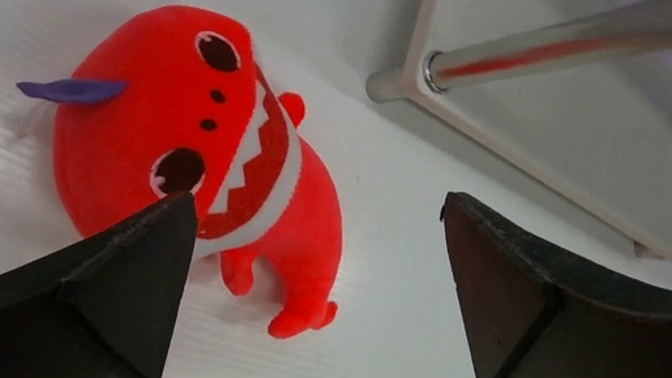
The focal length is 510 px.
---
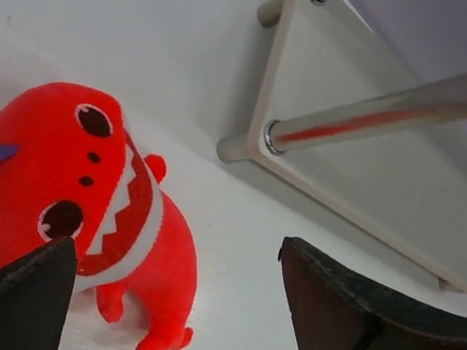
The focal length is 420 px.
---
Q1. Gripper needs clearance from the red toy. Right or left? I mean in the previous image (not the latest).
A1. Right

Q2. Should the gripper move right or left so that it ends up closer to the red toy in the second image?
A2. Left

